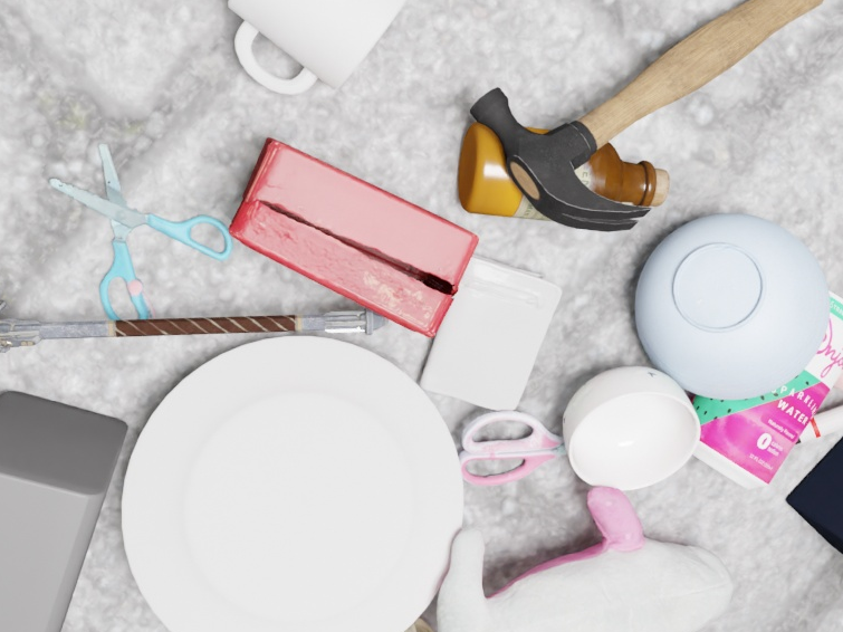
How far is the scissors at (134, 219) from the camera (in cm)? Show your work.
Opposite edges: (51, 179), (149, 317)
Physical size across the line of sight ≈ 12.2 cm
Apparent size = sqrt((149 - 51)^2 + (317 - 179)^2) = 169 px
Focal length ≈ 1020 px
Depth = focal length * physical size / apparent size = 1020 * 12.2 / 169 = 73.6 cm
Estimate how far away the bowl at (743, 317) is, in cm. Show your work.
Opposite edges: (633, 306), (829, 306)
Physical size across the line of sight ≈ 14.8 cm
Apparent size = 829 - 633 = 196 px
Depth = focal length * physical size / apparent size = 1020 * 14.8 / 196 = 77.0 cm
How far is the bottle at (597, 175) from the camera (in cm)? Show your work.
Opposite edges: (458, 165), (665, 199)
Physical size across the line of sight ≈ 15.8 cm
Apparent size = sqrt((665 - 458)^2 + (199 - 165)^2) = 210 px
Depth = focal length * physical size / apparent size = 1020 * 15.8 / 210 = 76.7 cm
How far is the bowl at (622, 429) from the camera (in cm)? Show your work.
Opposite edges: (562, 429), (699, 429)
Physical size across the line of sight ≈ 10.8 cm
Apparent size = 699 - 562 = 137 px
Depth = focal length * physical size / apparent size = 1020 * 10.8 / 137 = 80.4 cm
